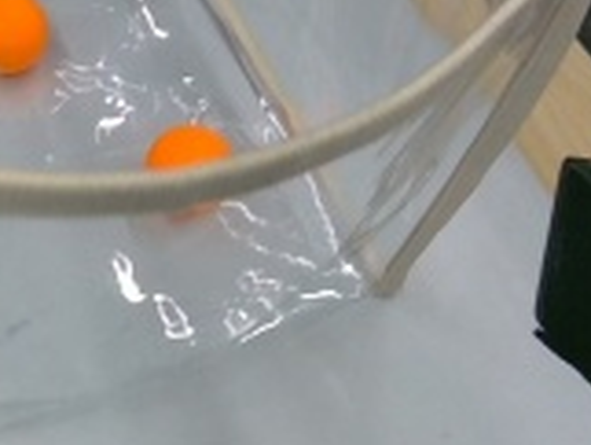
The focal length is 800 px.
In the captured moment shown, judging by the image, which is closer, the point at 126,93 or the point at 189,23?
the point at 126,93

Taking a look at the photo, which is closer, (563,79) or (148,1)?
(148,1)

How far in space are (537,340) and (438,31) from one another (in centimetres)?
17.3

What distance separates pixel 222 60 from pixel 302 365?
15.7 cm

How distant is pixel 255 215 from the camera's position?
14.50 inches

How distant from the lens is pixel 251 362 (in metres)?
0.339

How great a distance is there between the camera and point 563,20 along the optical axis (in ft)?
0.741

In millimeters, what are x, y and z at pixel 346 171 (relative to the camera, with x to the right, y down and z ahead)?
(22, -24, 385)

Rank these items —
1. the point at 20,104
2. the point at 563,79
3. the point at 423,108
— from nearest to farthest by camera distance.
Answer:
the point at 423,108 → the point at 20,104 → the point at 563,79

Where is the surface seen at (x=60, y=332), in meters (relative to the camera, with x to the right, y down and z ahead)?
(-0.096, 0.046, 0.320)

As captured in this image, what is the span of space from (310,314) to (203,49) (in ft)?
0.475

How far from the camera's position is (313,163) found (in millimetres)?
138

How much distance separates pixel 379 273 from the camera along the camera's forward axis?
1.204 ft

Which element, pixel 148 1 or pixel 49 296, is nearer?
pixel 49 296

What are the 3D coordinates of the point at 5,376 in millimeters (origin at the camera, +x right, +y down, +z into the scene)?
(-114, 62, 307)

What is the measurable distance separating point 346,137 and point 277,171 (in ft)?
0.045

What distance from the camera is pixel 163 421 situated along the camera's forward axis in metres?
0.318

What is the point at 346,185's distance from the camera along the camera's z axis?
38.3cm

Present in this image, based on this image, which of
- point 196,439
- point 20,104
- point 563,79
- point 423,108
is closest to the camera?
point 423,108

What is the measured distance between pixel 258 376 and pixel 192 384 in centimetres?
2.8

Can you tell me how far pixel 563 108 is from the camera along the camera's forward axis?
47.3 centimetres

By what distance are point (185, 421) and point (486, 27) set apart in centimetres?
21.5

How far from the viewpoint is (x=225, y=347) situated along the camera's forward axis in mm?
338
